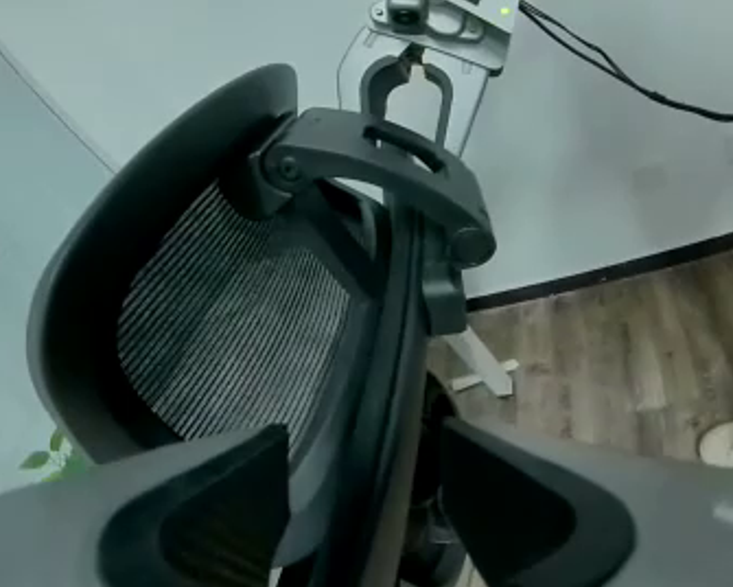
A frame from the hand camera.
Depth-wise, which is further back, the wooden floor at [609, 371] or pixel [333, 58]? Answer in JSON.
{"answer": "wooden floor at [609, 371]"}

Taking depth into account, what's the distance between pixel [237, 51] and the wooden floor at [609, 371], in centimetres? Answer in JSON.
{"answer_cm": 140.6}

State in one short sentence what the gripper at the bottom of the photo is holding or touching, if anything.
The gripper's jaws are open around the edge of a dark mesh chair part, with no clear grip on it.

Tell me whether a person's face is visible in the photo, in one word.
No

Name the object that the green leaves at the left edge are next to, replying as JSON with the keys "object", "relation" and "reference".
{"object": "green leaves", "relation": "next to", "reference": "black mesh chair part"}

